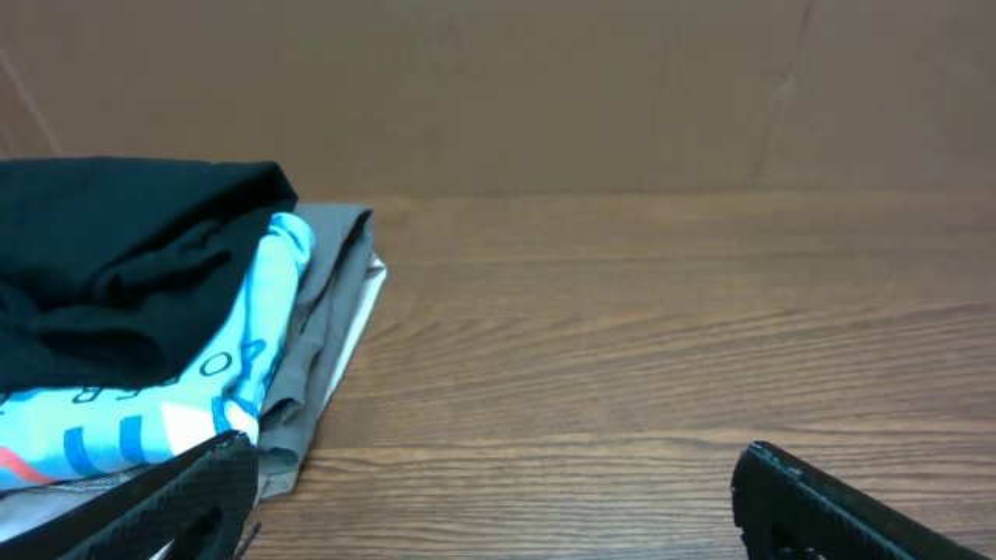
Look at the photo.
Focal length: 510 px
What direction, left or right, puts the gripper in line with the black fabric at pixel (133, 232)? Tell me briefly.
I'm going with left.
How far to go forward till I'm level with the black fabric at pixel (133, 232)? Roughly is fine. Tell me briefly.
Roughly 18cm.
